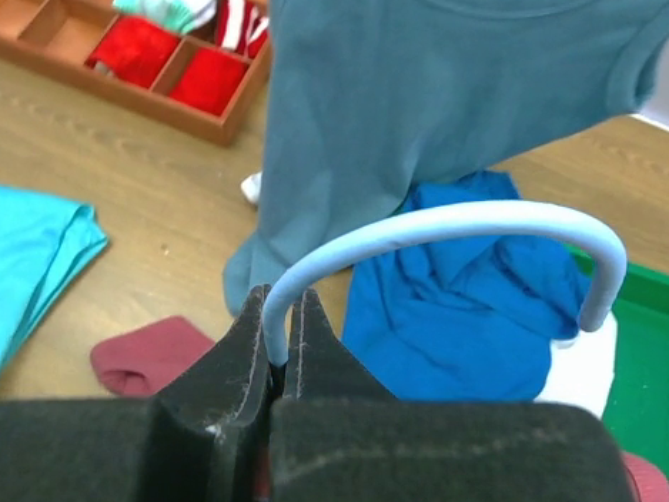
What depth would a depth sensor at the camera report for the surface at (499, 52)? (Unit: millimetres) 396
is there a bright blue garment here
(yes/no) yes
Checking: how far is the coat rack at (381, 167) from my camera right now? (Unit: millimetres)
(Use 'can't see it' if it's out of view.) can't see it
the depth at the surface at (616, 395)? (Unit: millimetres) 571
